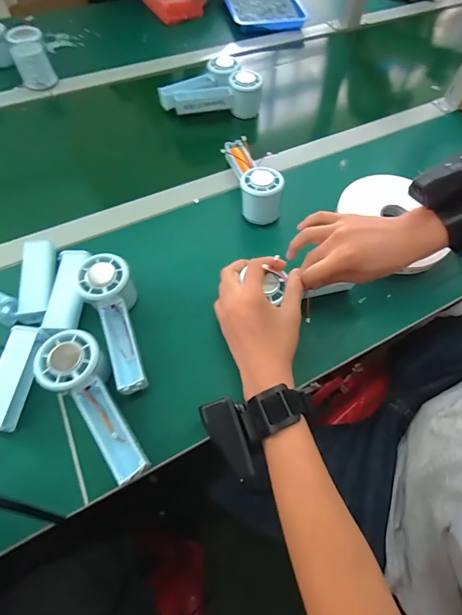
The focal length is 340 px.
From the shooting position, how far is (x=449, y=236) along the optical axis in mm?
336

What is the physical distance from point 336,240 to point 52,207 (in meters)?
1.037

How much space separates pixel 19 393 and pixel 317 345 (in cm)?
32.6

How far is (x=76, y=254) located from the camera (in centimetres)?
41.9

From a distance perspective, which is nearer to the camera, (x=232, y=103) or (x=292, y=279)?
(x=292, y=279)

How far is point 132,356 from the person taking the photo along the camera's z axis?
0.382 metres

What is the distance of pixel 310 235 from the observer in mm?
380

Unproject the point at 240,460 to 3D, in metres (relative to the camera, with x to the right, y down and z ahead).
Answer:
(0.009, 0.129, 0.304)

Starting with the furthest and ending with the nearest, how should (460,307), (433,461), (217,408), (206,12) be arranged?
(206,12) > (460,307) > (433,461) > (217,408)

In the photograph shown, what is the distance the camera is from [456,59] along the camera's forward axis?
0.955 meters

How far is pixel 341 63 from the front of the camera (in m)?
0.869

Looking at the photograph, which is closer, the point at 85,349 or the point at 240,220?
the point at 85,349

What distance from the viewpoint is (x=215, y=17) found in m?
0.726

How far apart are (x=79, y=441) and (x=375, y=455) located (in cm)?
35.8

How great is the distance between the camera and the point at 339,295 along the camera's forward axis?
42.6 centimetres

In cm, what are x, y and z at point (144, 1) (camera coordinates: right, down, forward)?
(-20.4, -72.6, 73.8)

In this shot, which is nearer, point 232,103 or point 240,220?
point 240,220

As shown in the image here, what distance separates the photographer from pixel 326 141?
0.558 metres

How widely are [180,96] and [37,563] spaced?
0.674 m

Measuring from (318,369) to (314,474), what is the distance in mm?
130

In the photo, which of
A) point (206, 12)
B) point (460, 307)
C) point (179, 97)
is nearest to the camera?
point (460, 307)

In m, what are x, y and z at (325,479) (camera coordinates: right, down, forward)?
(0.080, 0.143, 0.297)

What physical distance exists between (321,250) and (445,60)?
108.4cm
